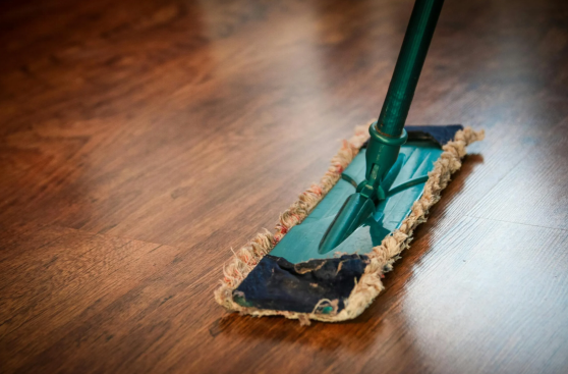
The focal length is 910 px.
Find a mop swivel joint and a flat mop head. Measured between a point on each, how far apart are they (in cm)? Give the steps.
Mop swivel joint: pixel (380, 161), depth: about 104.9 cm
Flat mop head: pixel (357, 256), depth: about 96.5 cm
Offset across the image: about 10.7 cm
Depth offset = 104.9 - 96.5 = 8.4 cm
Total distance = sqrt(offset across the image^2 + depth offset^2) = sqrt(10.7^2 + 8.4^2) = 13.6 cm
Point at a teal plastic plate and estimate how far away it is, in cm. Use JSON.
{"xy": [376, 224], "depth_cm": 102.2}
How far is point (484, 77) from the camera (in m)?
1.38
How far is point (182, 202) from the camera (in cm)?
115.5
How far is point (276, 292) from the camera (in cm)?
94.0
